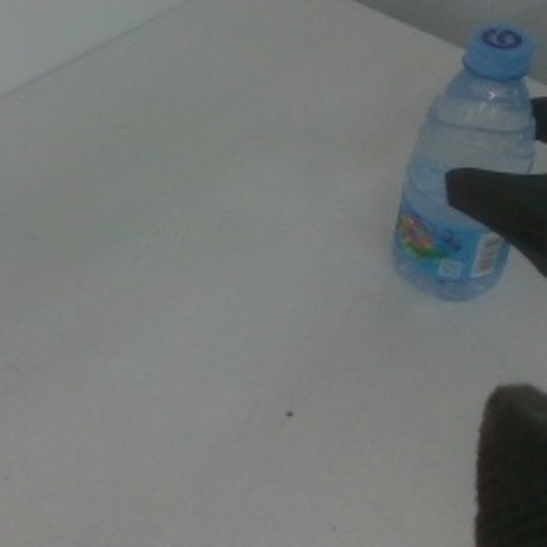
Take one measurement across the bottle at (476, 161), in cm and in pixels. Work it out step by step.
Physical size ≈ 5.0 cm
Opposite edges: (417, 146), (513, 171)
Apparent size = sqrt((513 - 417)^2 + (171 - 146)^2) = 99 px
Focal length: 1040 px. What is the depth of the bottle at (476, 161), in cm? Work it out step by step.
Distance = focal length * physical size / apparent size = 1040 * 5.0 / 99 = 52.5 cm
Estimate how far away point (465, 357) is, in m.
0.575
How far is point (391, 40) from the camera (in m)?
0.828
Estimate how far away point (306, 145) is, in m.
0.728
